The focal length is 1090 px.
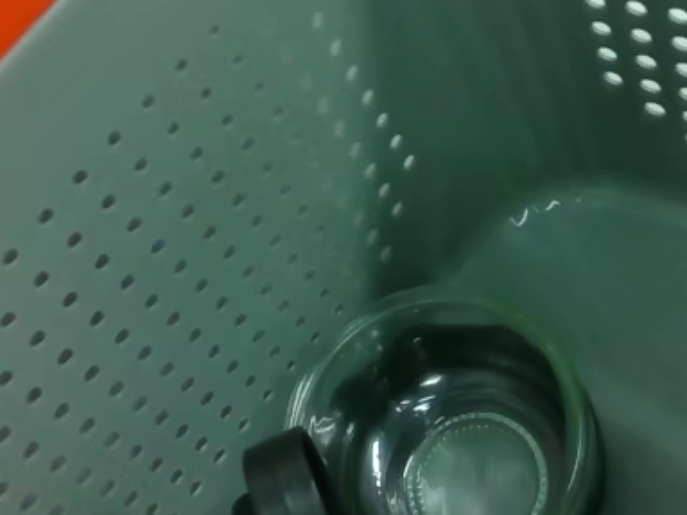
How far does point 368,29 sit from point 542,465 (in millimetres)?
124

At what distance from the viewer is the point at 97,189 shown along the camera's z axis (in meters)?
0.219

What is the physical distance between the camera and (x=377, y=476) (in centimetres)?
30.0

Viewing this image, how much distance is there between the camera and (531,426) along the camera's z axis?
0.969 feet

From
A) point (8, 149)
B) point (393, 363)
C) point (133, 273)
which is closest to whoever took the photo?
point (8, 149)

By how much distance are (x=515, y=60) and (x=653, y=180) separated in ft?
0.205

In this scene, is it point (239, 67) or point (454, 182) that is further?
point (454, 182)

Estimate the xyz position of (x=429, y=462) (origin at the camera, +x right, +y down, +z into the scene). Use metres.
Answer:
(0.024, 0.056, 0.302)

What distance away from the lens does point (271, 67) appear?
23.7 centimetres

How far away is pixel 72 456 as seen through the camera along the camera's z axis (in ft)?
0.824

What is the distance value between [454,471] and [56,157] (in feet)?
0.478

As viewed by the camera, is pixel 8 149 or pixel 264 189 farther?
pixel 264 189

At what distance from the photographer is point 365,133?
0.270 meters

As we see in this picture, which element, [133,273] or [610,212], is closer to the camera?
[133,273]

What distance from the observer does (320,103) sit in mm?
254

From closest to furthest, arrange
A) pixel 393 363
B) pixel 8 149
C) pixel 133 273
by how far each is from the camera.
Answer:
pixel 8 149 < pixel 133 273 < pixel 393 363

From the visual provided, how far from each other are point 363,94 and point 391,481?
0.353ft

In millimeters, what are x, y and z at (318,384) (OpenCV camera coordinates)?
(-7, 33, 288)

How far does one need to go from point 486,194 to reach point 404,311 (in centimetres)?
4.9

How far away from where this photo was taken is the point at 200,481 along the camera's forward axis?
0.290m

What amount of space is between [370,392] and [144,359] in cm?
6.9

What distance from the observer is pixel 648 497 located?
28.1cm

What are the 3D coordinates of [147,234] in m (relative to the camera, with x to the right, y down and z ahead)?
(-0.042, -0.005, 0.235)
